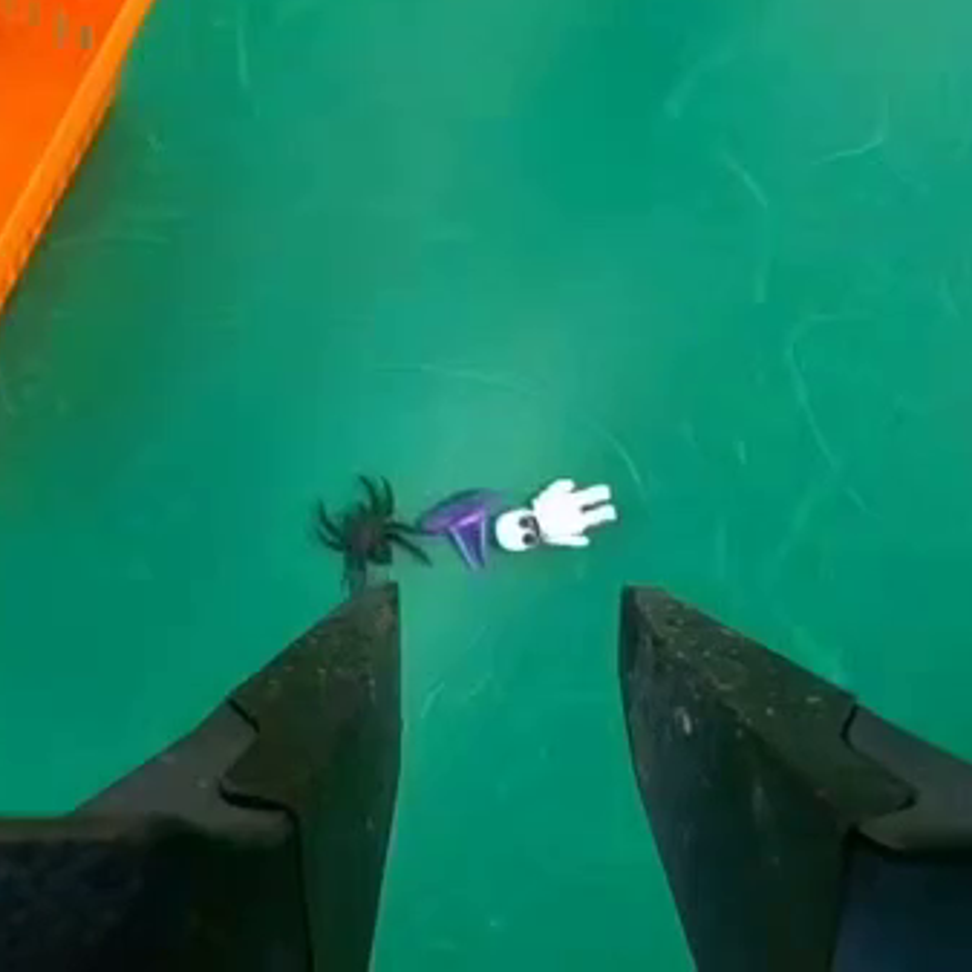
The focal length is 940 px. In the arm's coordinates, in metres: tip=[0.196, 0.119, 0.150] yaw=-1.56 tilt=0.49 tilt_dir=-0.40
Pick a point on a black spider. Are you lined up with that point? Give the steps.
Black spider: at (361, 526)
Spot straight below the gripper: (352, 586)
Offset right in the picture ≈ 0.002 m
Offset up in the picture ≈ 0.017 m
Picture right, in the arm's axes = (cos(yaw), sin(yaw)) = (cos(-1.56), sin(-1.56)) = (0.011, -1.000)
Picture up, in the arm's axes = (-sin(yaw), cos(yaw)) = (1.000, 0.011)
Move = offset right * picture right + offset up * picture up = 0.002 * (0.011, -1.000) + 0.017 * (1.000, 0.011) = (0.017, -0.002) m
New position = tip + move = (0.196, 0.119) + (0.017, -0.002) = (0.213, 0.117) m
Length of the move = sqrt(0.017^2 + (-0.002)^2) = 0.017 m
Lined up (within 0.02 m)? 0.017 < 0.02, so yes
